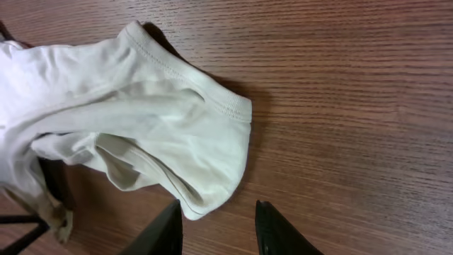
Q: aim check on the cream garment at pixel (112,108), tolerance 2 inches
Write 1 for yes and 0 for no.
A: 0
Q: How far in the gripper's pointing direction does the cream garment lie beyond the fingertips, in inches?
A: 4.3 inches
